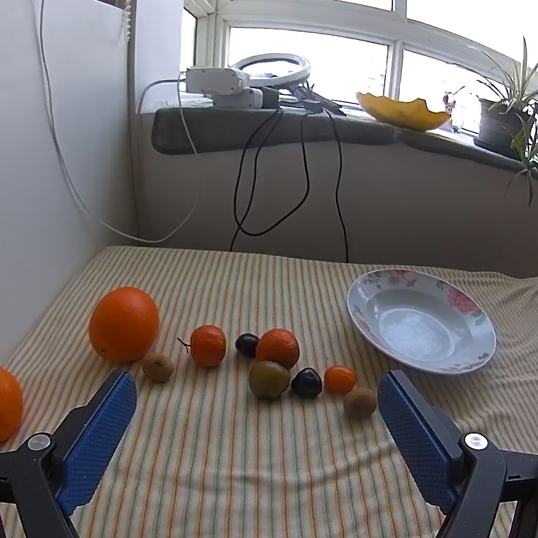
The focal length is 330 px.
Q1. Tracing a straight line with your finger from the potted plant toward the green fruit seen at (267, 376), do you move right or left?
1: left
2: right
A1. 1

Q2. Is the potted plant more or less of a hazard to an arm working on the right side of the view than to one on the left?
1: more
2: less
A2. 1

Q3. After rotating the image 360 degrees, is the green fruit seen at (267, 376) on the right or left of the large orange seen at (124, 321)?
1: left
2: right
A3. 2

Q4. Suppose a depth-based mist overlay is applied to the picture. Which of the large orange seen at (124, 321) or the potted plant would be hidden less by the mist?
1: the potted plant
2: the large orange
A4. 2

